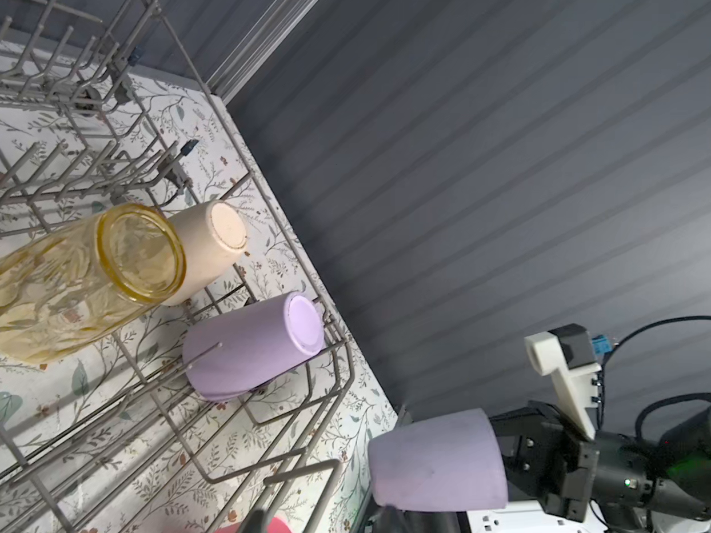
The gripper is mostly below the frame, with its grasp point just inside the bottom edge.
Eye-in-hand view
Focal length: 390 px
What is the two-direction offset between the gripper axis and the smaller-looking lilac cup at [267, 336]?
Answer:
4.7 centimeters to the left; 8.9 centimeters down
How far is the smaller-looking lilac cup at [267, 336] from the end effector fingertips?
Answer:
26.0 centimeters
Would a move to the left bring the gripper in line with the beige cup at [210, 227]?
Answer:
yes
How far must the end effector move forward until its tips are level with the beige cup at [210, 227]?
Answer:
28.0 centimeters
